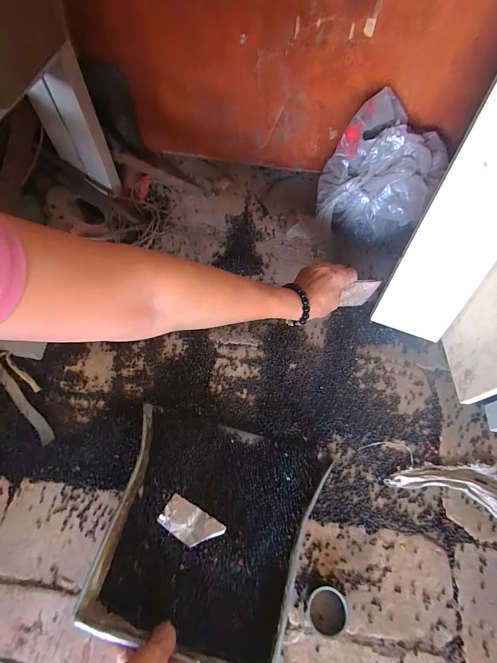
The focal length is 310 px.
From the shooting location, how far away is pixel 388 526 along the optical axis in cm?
41.1

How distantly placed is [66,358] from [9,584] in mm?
286

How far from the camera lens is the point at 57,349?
491mm

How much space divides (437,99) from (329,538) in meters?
0.726

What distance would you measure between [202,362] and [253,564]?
0.271m

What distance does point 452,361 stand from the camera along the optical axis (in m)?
0.483

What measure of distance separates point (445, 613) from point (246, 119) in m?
0.807

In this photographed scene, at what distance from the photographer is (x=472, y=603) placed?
0.377m

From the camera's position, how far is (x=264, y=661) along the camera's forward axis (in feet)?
1.091

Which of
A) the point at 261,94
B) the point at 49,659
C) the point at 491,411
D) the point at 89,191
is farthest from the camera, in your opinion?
the point at 89,191

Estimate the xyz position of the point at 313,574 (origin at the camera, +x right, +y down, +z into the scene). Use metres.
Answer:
(0.080, 0.301, 0.387)

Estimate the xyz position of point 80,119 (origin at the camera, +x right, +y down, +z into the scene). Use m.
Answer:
(-0.269, -0.339, 0.499)

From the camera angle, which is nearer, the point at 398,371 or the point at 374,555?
the point at 374,555

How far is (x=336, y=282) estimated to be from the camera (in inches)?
16.72

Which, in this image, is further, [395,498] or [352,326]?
[352,326]

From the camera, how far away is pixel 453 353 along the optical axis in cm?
48.5

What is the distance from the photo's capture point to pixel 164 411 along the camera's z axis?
45.1 cm

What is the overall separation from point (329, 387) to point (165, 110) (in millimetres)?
593

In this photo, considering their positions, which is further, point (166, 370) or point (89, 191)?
point (89, 191)

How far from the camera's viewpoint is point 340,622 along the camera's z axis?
355 mm

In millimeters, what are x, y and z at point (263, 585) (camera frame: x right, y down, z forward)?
(17, 290, 356)

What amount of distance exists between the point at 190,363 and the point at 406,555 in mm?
389

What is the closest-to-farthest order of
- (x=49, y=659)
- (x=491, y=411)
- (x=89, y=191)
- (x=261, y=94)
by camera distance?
(x=49, y=659) → (x=491, y=411) → (x=261, y=94) → (x=89, y=191)
